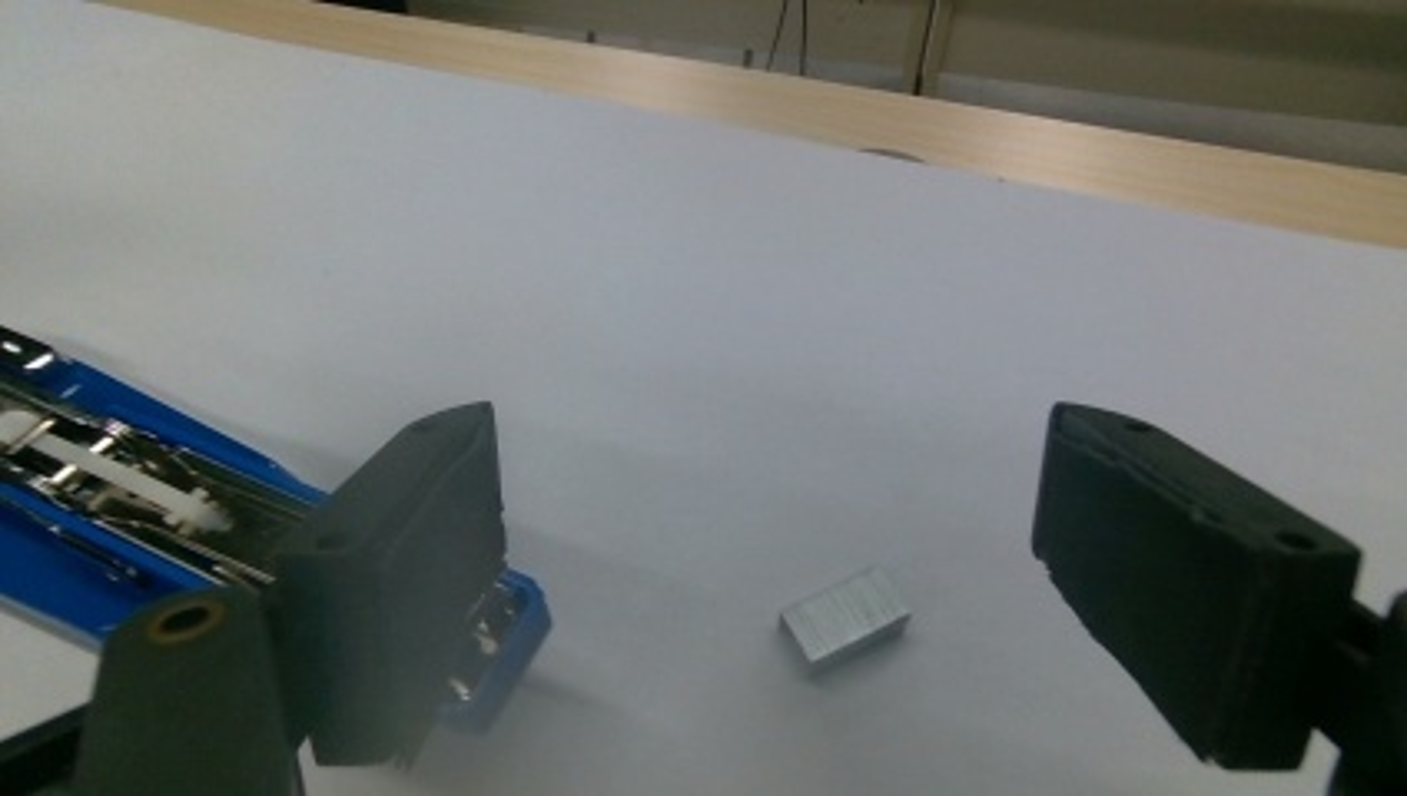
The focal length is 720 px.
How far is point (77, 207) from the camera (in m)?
0.26
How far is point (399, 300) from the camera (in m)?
0.23
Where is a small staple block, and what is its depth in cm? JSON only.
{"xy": [847, 615], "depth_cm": 14.9}
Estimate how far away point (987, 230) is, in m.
0.25
